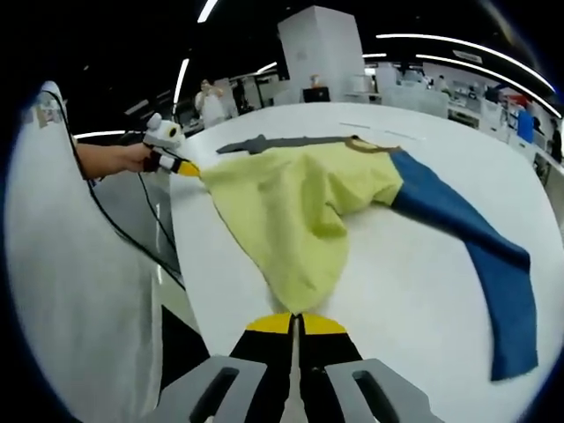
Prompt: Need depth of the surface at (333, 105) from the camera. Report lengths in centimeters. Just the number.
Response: 96.7

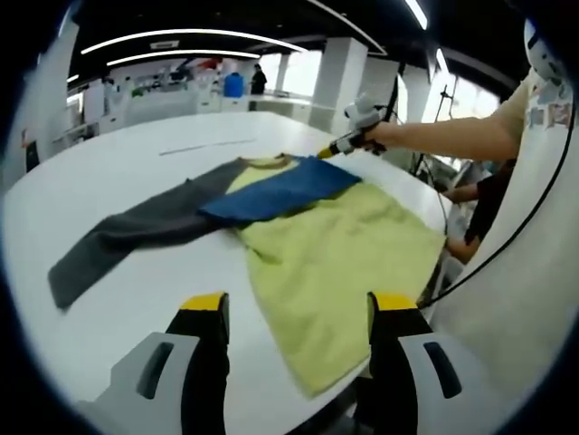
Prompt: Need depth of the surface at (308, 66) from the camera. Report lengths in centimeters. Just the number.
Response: 420.3

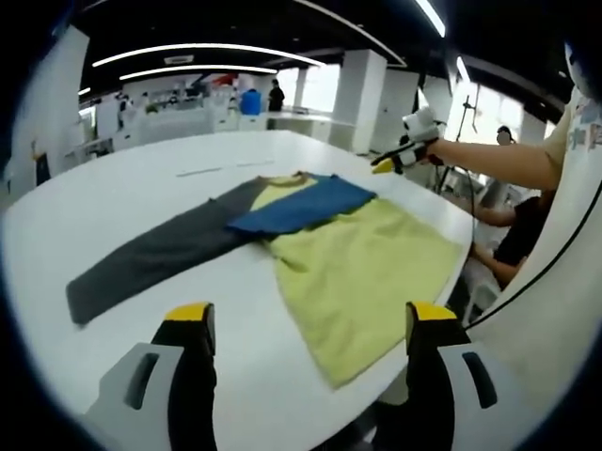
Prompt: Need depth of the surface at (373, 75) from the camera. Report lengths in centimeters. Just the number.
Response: 327.4

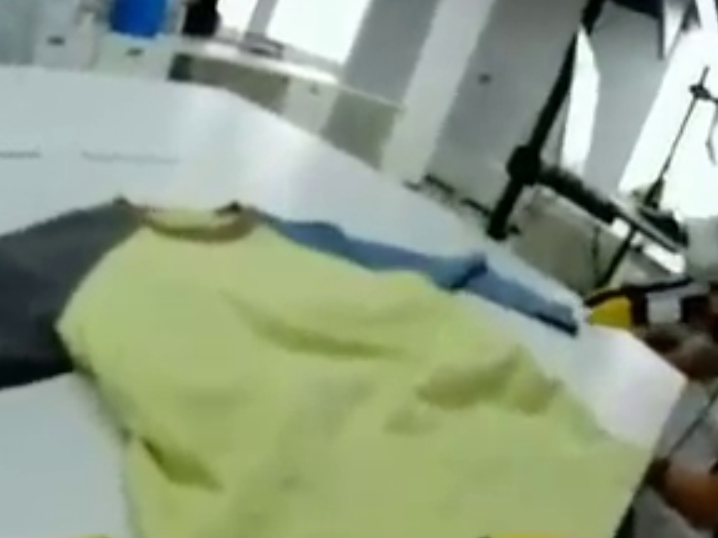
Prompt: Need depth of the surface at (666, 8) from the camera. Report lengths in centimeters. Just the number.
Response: 81.4

